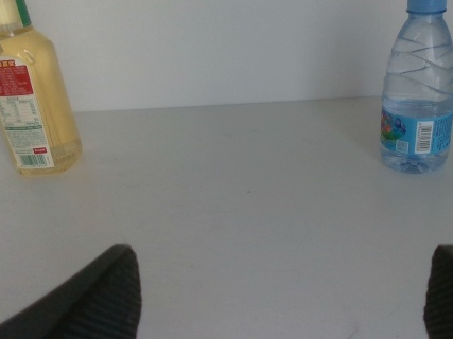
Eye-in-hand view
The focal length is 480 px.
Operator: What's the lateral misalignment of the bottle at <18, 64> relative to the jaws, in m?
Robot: Approximately 0.230 m left.
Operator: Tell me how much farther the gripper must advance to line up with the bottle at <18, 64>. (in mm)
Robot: About 341 mm along the axis.
